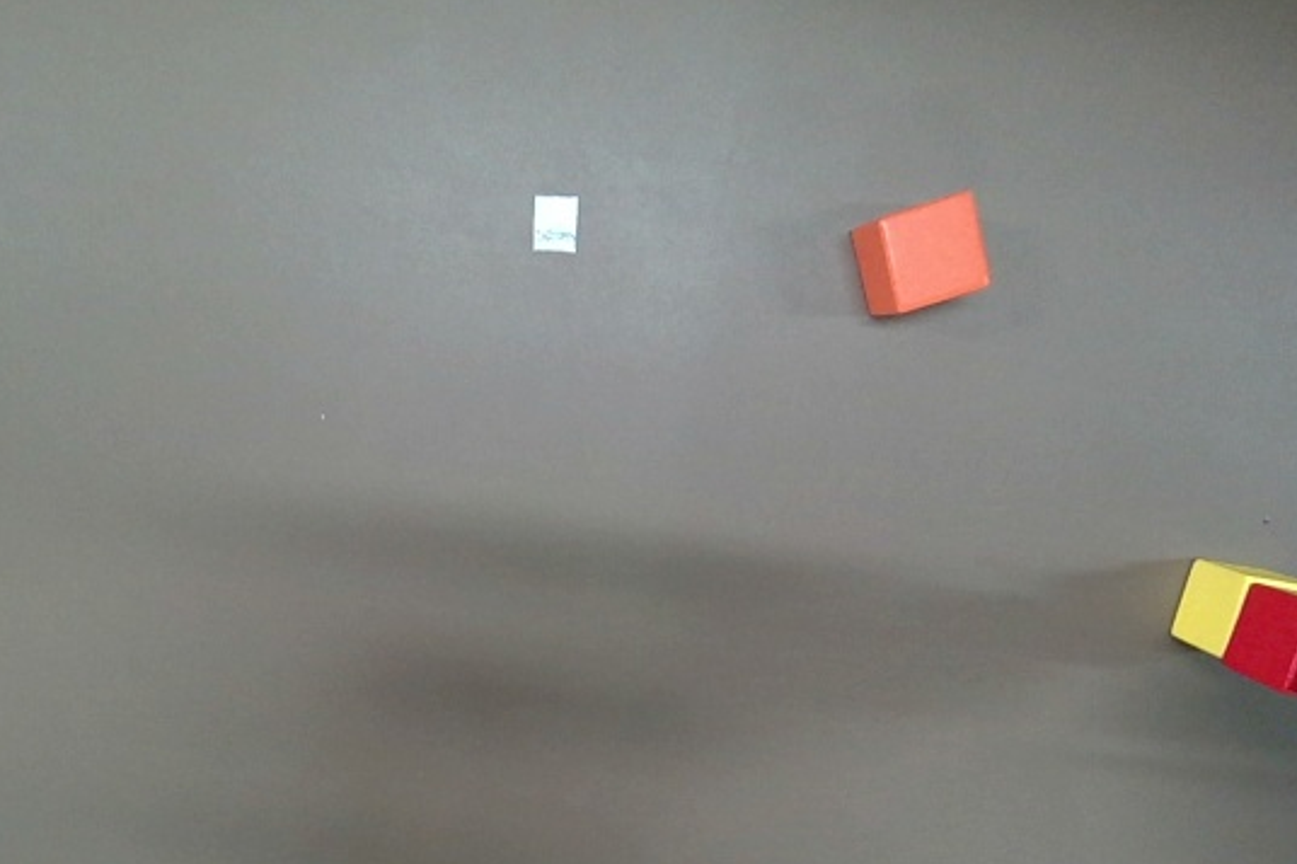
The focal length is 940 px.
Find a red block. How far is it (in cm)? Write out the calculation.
Pixel: (920, 255)
Edges: (908, 210), (935, 303)
Span in pixels = √((935 − 908)² + (303 − 210)²) = 97 px
Real span ≈ 4.9 cm
Distance from the camera = focal length × real span / span in pixels = 940 × 4.9 / 97 = 47.5 cm
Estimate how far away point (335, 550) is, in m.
0.564
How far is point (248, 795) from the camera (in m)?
0.606
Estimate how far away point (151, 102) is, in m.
0.505
